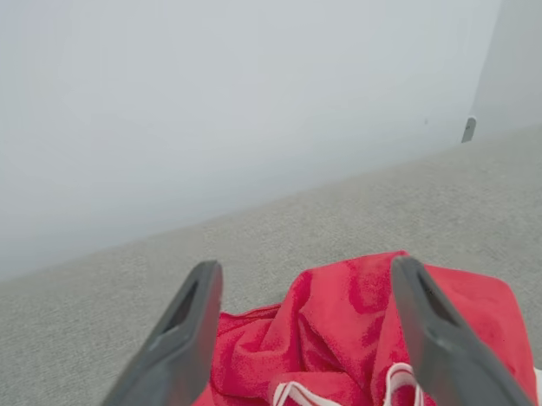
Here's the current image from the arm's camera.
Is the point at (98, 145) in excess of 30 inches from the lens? nope
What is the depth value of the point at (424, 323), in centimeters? about 7.6 centimeters
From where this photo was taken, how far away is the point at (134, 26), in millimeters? about 412 millimeters
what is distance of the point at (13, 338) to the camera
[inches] about 13.1 inches
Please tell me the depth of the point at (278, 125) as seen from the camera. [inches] about 21.4 inches
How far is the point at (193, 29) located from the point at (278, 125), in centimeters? about 15.8 centimeters
